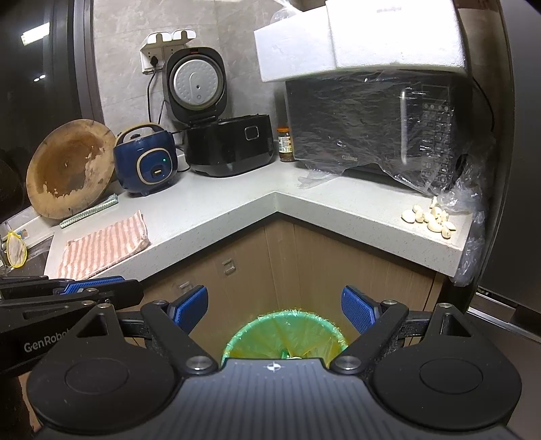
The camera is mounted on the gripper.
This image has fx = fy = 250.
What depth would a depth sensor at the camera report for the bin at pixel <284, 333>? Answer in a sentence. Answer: The camera is 720 mm from the bin at pixel <284, 333>.
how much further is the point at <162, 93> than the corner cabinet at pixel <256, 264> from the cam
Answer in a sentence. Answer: That's about 187 mm.
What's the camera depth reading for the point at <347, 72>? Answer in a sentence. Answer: I'd say 455 mm.
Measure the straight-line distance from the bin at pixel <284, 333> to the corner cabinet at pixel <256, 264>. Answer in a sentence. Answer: I'd say 244 mm.
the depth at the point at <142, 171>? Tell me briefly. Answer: 678 mm, roughly.
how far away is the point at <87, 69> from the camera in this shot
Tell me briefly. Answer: Approximately 627 mm.
